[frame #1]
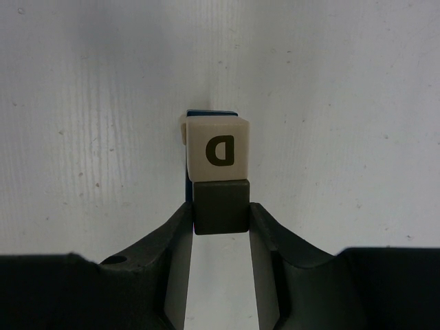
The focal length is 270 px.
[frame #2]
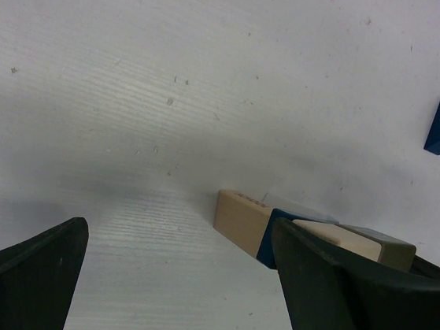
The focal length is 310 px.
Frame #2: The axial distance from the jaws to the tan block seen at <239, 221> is 3.7cm.
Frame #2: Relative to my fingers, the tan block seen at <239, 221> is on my right.
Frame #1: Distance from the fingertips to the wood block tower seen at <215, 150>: 3.3cm.
